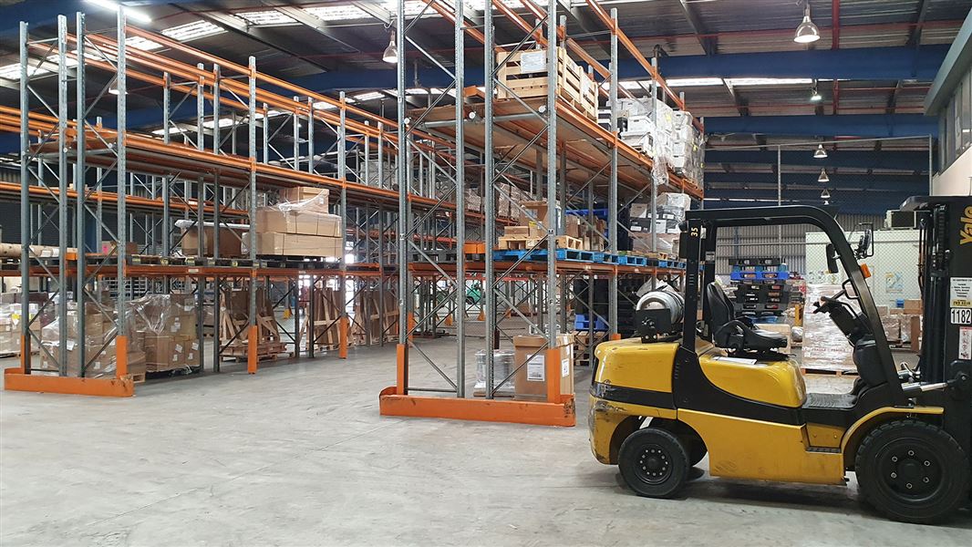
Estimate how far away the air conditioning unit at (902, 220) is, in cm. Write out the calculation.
Edge pixels: (884, 220), (916, 220)
Real span ≈ 22.6 cm
Span in the image = 916 − 884 = 32 px
Focal length ≈ 730 px
Depth = focal length × real span / span in the image = 730 × 22.6 / 32 = 515.6 cm
